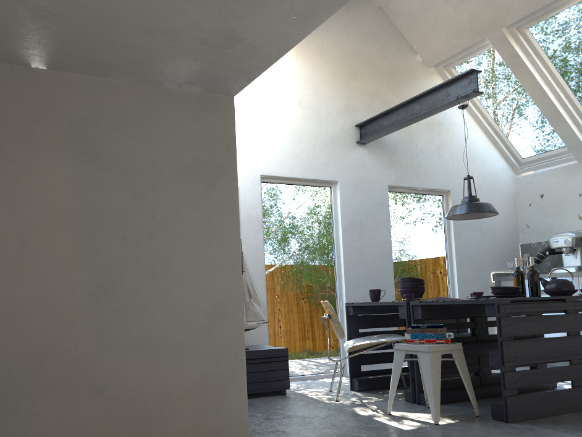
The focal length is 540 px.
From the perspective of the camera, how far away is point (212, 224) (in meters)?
3.28

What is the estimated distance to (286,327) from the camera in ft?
18.4

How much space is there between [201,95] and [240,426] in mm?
2042

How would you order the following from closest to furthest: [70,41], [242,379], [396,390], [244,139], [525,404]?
[70,41]
[242,379]
[525,404]
[396,390]
[244,139]

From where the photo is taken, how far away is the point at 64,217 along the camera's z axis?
9.23 feet

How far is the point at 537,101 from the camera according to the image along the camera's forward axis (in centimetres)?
671

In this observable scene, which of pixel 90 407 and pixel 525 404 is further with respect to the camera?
pixel 525 404

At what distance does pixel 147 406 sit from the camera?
2.88 meters

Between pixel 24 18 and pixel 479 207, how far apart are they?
3.82m

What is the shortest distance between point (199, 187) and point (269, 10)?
44.9 inches

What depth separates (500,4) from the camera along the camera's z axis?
613cm

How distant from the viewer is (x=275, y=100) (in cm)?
587

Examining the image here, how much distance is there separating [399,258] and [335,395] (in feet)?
7.62

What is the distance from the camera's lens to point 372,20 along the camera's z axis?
267 inches

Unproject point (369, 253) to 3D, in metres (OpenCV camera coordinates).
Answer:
(0.86, 0.39, 6.21)

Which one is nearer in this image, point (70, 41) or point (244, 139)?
point (70, 41)

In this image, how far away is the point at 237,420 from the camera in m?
3.16

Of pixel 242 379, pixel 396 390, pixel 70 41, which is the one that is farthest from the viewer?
pixel 396 390

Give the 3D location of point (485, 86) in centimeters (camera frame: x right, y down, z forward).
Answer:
(235, -158, 715)

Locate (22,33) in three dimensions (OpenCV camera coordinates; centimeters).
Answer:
(-127, -89, 251)

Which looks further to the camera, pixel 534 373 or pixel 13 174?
pixel 534 373

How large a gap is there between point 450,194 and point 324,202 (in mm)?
1826

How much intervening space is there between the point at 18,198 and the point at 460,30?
5.47m
